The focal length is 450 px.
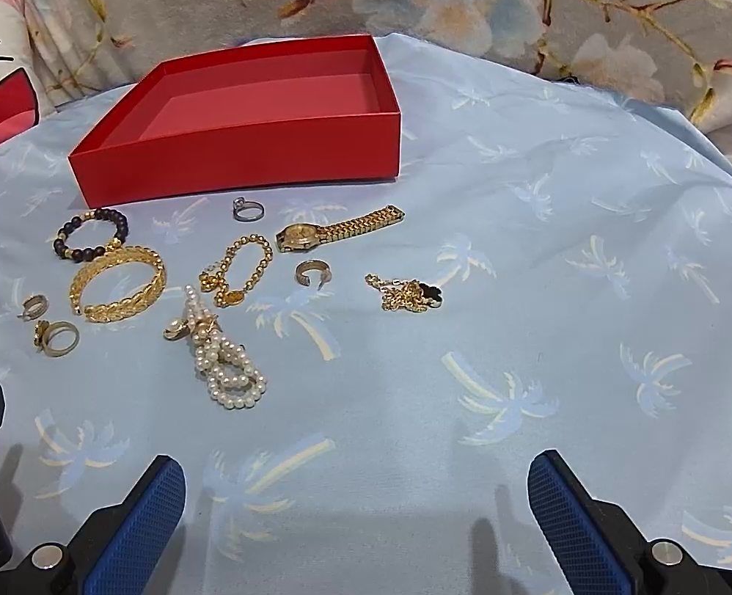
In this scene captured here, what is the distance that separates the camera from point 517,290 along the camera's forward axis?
0.744ft

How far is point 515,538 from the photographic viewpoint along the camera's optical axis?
4.98 inches

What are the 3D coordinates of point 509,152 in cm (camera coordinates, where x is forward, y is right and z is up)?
(35.8, 12.1, 12.5)

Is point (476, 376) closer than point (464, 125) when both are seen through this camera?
Yes

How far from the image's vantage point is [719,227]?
12.24 inches

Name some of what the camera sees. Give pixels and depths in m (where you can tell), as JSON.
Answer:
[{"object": "black bead bracelet", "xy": [92, 234]}, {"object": "open red box", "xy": [238, 157], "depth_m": 0.289}, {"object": "pearl strand", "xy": [220, 359]}, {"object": "gold pendant", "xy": [407, 293], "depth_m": 0.223}, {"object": "hoop earring", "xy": [34, 307]}, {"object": "gold ring", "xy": [56, 338]}]

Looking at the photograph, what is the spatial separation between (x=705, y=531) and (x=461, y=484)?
0.104 metres

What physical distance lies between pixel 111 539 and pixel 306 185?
0.277 m

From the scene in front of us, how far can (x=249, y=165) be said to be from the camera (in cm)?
29.4

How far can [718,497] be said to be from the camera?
130 millimetres

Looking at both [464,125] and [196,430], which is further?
[464,125]

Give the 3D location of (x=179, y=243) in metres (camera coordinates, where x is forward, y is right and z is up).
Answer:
(0.258, -0.113, 0.035)

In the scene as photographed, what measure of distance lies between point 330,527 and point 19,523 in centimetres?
11.9

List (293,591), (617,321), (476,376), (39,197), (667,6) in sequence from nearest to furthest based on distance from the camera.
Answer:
(293,591), (476,376), (617,321), (39,197), (667,6)

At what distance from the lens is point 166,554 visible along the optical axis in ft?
0.387

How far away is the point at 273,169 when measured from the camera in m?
0.299

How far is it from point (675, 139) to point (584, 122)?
0.140m

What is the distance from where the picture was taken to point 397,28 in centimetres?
48.2
